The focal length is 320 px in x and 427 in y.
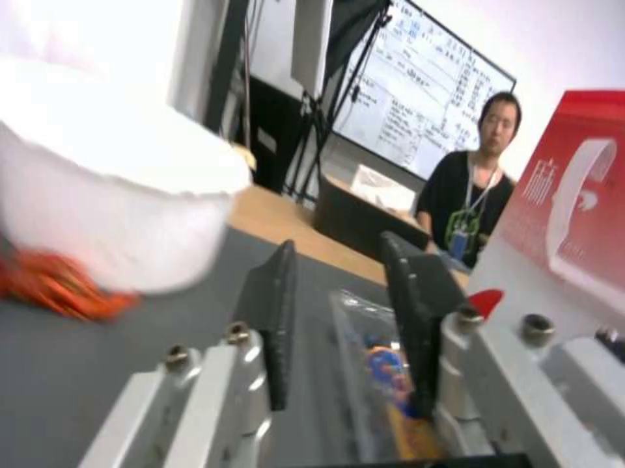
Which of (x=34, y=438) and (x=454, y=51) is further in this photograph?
(x=454, y=51)

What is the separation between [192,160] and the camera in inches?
15.71

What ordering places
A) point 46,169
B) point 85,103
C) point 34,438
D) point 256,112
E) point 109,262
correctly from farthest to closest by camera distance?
point 256,112 → point 85,103 → point 109,262 → point 46,169 → point 34,438

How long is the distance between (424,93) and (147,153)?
255.2cm

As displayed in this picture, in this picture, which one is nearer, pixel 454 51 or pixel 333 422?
pixel 333 422

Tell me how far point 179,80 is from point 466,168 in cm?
167.0

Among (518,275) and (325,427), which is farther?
(518,275)

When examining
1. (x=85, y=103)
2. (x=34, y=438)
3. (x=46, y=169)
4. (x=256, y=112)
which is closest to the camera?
(x=34, y=438)

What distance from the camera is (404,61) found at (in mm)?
2440

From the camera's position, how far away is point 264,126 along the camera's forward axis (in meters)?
2.471

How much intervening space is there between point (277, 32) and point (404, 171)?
1347 mm

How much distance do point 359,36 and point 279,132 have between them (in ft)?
4.351

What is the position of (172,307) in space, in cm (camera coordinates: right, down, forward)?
(-12.5, 4.7, 28.6)

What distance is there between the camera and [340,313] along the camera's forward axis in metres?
0.381

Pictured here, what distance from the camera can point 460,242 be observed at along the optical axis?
6.349 ft

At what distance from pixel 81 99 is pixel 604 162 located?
0.538m

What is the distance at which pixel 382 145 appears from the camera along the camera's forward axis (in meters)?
2.605

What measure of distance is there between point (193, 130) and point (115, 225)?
199 mm

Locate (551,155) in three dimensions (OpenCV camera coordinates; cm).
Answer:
(28.1, -7.3, 36.9)

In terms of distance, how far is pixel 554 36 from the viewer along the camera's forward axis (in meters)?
2.625

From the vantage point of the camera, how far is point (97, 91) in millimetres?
359

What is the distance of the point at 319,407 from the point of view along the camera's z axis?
0.886ft

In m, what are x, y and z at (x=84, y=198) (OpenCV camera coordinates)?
(-0.154, -0.020, 0.216)
